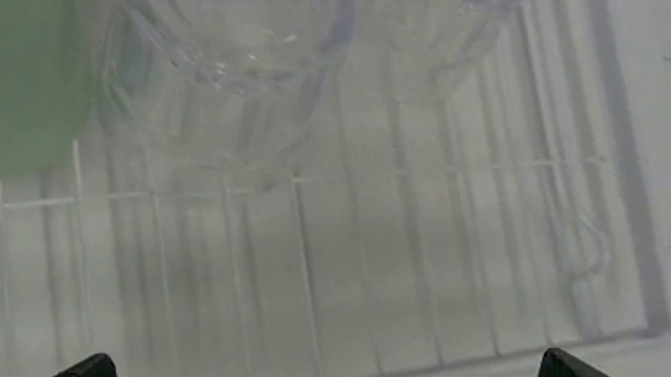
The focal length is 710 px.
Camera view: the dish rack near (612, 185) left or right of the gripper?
Confirmed: right.
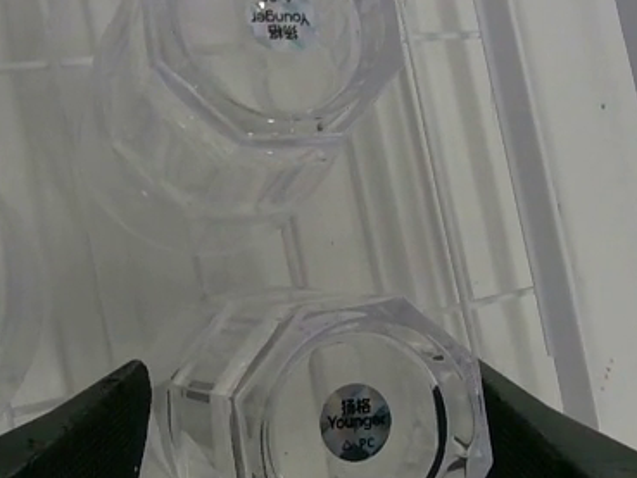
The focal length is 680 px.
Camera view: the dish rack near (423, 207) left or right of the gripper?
Confirmed: right.
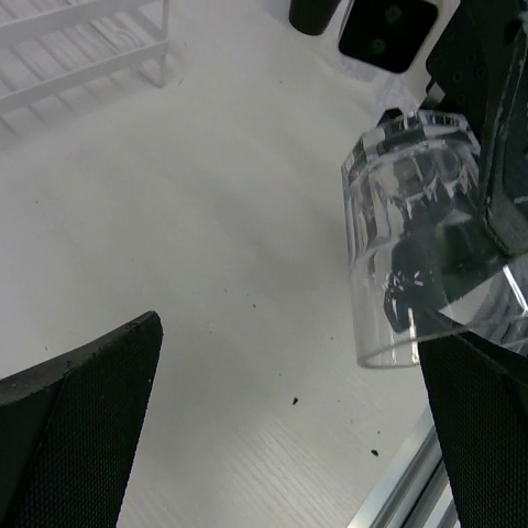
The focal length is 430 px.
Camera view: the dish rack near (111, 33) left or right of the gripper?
Confirmed: left.
